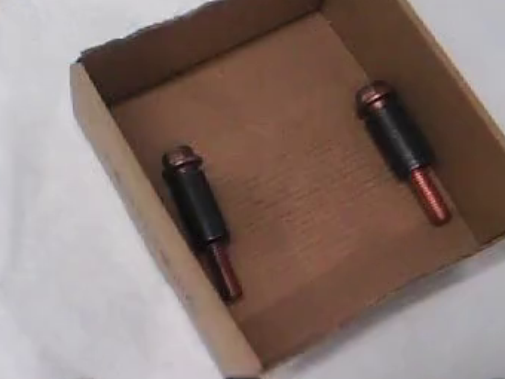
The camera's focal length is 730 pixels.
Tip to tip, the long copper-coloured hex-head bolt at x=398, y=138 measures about 7.5 centimetres.
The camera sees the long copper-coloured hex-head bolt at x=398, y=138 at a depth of 35.3 centimetres.
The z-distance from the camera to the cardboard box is 37.3 centimetres.
